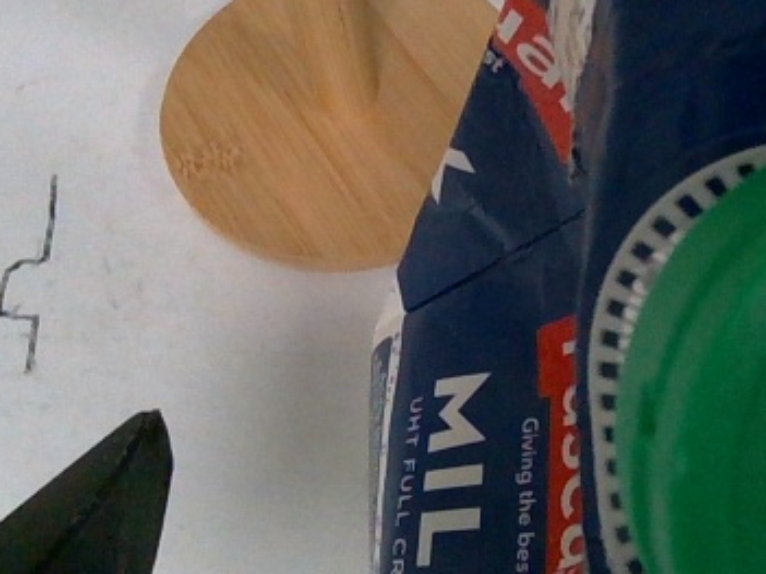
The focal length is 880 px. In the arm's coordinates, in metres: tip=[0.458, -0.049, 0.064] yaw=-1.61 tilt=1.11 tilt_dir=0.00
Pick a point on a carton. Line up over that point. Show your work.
Carton: pixel (487, 465)
Spot straight below the gripper: (503, 463)
Gap right in the picture ≈ -0.002 m
Gap up in the picture ≈ 0.002 m
Picture right, in the arm's axes = (cos(yaw), sin(yaw)) = (cos(-1.61), sin(-1.61)) = (-0.039, -0.999)
Picture up, in the arm's axes = (-sin(yaw), cos(yaw)) = (0.999, -0.039)
Move = gap right × picture right + gap up × picture up = -0.002 × (-0.039, -0.999) + 0.002 × (0.999, -0.039) = (0.002, 0.002) m
Target = tip + move = (0.458, -0.049) + (0.002, 0.002) = (0.460, -0.047) m
Distance to move = √(0.002² + 0.002²) = 0.003 m
Lined up before the move (within 0.02 m)? 0.003 < 0.02, so yes
